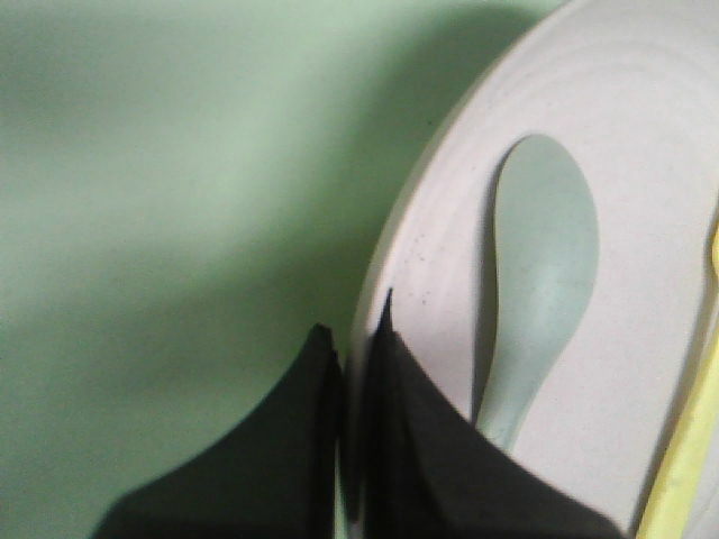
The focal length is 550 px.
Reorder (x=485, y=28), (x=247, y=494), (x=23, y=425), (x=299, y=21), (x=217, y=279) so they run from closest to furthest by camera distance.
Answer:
(x=247, y=494)
(x=23, y=425)
(x=217, y=279)
(x=299, y=21)
(x=485, y=28)

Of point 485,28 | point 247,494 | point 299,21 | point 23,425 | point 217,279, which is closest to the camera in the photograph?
point 247,494

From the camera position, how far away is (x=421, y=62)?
0.191 metres

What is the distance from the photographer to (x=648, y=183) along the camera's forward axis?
0.188m

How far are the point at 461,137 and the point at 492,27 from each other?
0.260 ft

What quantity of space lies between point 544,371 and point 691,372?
8.8cm

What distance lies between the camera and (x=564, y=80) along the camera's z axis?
0.154 metres

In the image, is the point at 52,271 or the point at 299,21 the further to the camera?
the point at 299,21

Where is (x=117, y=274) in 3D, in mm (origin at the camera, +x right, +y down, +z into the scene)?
(-60, 7, 136)

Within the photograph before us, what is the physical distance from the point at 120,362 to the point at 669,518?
0.212m

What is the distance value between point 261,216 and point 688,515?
0.691 ft

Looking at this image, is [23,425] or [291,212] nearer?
[23,425]

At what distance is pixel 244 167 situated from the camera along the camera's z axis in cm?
15.6

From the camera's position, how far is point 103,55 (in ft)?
0.455

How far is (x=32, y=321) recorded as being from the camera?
0.126 metres

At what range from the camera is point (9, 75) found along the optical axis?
0.418 ft

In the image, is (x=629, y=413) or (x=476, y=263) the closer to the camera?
(x=476, y=263)

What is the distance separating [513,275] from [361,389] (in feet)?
0.238

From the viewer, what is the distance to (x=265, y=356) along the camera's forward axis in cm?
15.5

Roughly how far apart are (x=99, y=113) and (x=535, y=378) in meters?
0.144

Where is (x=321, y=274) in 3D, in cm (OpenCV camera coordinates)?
(-1.2, 0.9, 16.6)

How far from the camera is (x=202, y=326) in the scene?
14.6 cm

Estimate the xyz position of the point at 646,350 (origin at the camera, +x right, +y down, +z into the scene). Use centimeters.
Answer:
(10.5, 3.9, 20.4)
